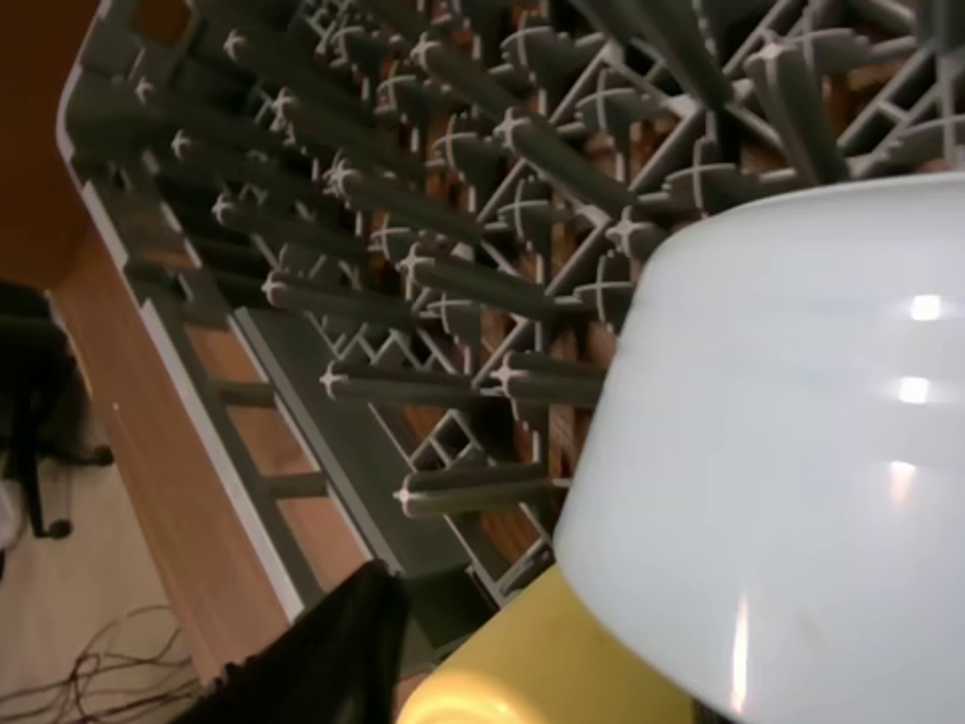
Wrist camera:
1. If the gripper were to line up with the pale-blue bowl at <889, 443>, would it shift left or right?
Right, as far as I can tell.
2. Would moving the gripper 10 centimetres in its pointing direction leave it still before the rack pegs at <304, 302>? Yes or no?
yes
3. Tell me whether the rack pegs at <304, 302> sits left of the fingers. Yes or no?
yes
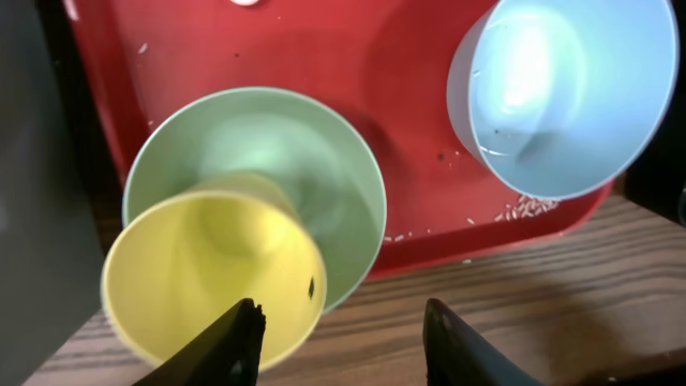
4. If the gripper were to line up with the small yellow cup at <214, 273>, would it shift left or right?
Left, as far as I can tell.
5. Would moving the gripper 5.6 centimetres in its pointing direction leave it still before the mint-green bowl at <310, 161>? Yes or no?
yes
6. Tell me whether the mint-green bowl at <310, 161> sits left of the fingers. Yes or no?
yes
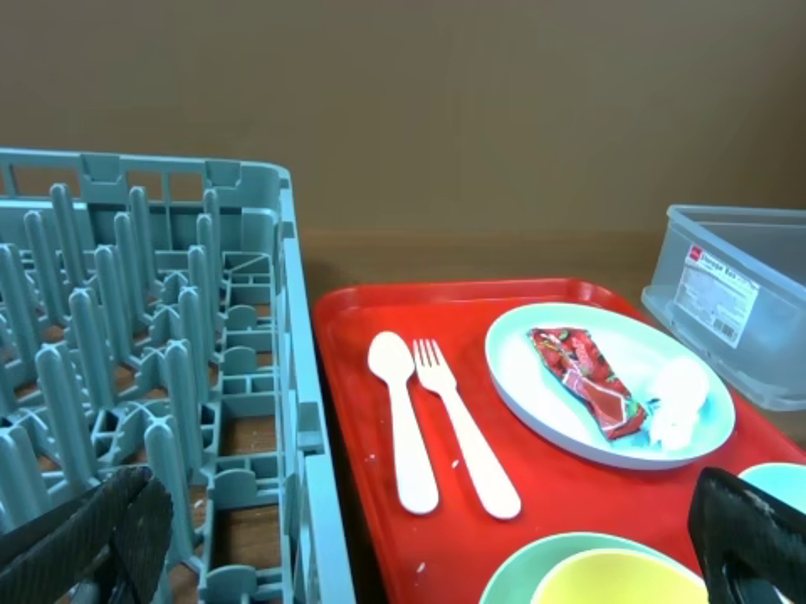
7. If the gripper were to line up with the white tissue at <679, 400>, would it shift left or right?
Right, as far as I can tell.
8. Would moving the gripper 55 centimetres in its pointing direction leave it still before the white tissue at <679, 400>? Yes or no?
no
